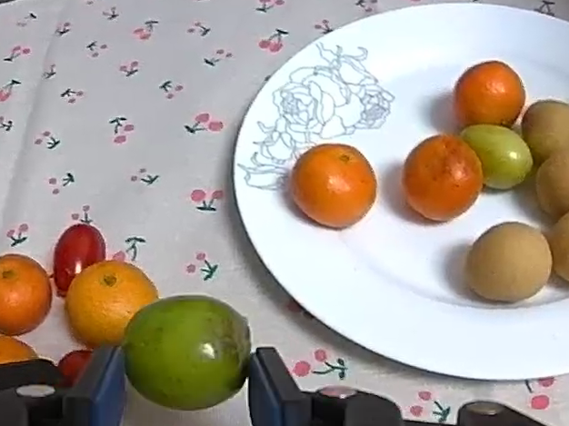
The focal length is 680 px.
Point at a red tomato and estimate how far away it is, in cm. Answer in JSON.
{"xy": [83, 245], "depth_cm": 26.9}
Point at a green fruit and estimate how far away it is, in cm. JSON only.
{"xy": [184, 348], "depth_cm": 14.0}
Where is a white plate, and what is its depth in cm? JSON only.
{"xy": [375, 82], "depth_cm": 30.6}
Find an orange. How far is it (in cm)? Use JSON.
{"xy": [12, 287], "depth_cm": 25.4}
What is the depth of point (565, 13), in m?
0.32
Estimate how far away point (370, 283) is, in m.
0.23
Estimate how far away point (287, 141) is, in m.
0.28
